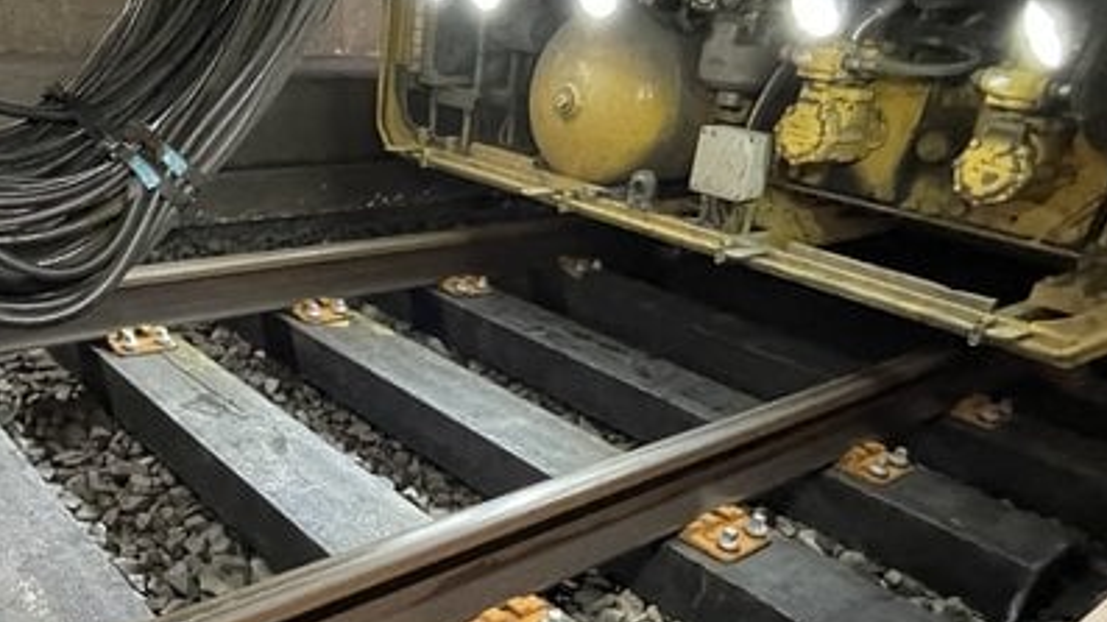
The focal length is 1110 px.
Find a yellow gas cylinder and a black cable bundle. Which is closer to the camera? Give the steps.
Yellow gas cylinder: pixel (614, 99), depth ≈ 262.1 cm
Black cable bundle: pixel (54, 149), depth ≈ 184.8 cm
Compare the depths: 184.8 < 262.1
Closer to the camera: black cable bundle
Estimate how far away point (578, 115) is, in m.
2.649
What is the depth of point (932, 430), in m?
2.187
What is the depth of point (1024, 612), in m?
1.804
